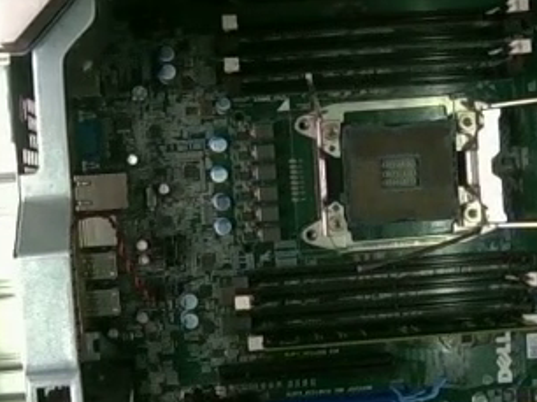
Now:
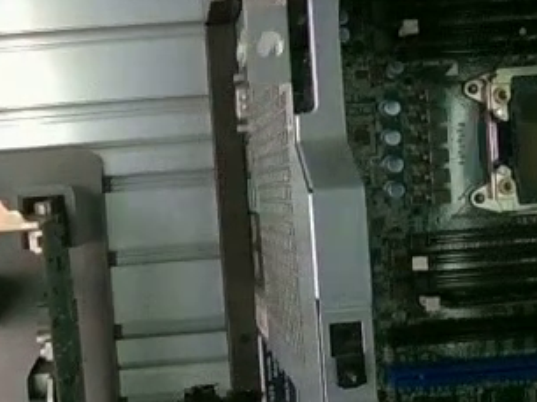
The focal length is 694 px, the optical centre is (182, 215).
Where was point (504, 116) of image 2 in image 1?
[335, 153]
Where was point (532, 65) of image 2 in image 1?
[364, 101]
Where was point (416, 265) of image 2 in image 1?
[239, 305]
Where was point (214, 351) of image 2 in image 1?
hidden
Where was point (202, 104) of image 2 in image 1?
hidden
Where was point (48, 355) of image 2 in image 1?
out of view
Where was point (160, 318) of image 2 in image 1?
out of view
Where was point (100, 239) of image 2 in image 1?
out of view
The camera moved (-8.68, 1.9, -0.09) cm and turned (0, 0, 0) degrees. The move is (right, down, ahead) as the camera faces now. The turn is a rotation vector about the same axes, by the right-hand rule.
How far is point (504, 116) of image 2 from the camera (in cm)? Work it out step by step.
Match in image 1: (335, 153)
Lens distortion: small
Corrected for the turn = (335, 153) rotated by (0, 0, 0) degrees = (335, 153)
Parallax in x = 335 - 504 = -169 px
Pixels from centre = 335 - 182 = 153 px
Depth = (focal length · move right - pixels from centre · move ahead) / parallax = (694 · (-8.68) - 153 · (-0.09)) / (-169) = (-6023.92 - (-13.77)) / (-169) = -6010.15 / (-169) = 35.6 cm
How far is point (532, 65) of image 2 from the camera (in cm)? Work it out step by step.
Match in image 1: (364, 101)
Lens distortion: small
Corrected for the turn = (364, 101) rotated by (0, 0, 0) degrees = (364, 101)
Parallax in x = 364 - 532 = -168 px
Pixels from centre = 364 - 182 = 182 px
Depth = (focal length · move right - pixels from centre · move ahead) / parallax = (694 · (-8.68) - 182 · (-0.09)) / (-168) = (-6023.92 - (-16.38)) / (-168) = -6007.54 / (-168) = 35.8 cm
